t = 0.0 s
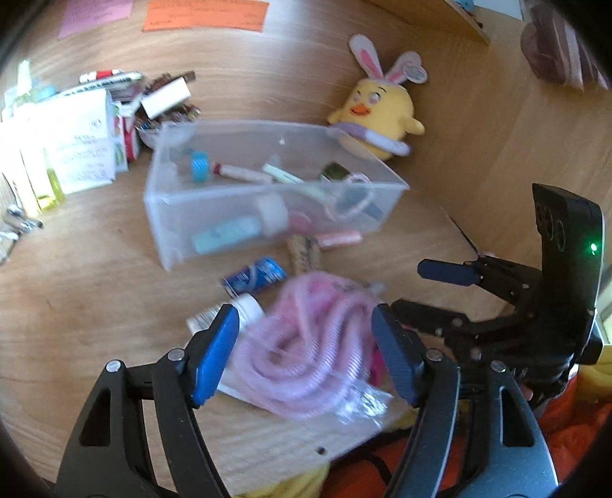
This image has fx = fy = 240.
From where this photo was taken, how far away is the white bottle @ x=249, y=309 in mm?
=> 151 mm.
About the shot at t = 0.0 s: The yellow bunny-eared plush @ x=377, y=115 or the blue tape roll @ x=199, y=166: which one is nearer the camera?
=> The blue tape roll.
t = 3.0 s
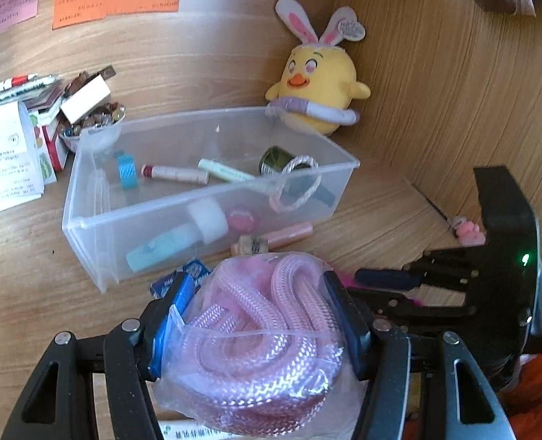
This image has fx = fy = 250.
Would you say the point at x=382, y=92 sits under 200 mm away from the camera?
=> No.
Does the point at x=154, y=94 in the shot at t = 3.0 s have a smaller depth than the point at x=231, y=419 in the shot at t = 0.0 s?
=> No.
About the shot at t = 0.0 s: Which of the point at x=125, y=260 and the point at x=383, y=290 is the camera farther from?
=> The point at x=383, y=290.
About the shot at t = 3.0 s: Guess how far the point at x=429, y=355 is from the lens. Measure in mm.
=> 66 mm.
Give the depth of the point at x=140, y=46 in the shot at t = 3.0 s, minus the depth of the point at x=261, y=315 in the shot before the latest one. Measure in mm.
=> 128 mm.
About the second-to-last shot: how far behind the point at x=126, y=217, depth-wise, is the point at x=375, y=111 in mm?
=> 154 mm.
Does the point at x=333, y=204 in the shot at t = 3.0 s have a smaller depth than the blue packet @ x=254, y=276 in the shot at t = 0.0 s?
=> No.
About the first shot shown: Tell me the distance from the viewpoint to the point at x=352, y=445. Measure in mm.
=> 121 mm.
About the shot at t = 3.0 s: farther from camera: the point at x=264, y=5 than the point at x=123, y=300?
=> Yes.
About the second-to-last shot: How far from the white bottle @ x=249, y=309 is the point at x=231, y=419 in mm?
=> 79 mm.
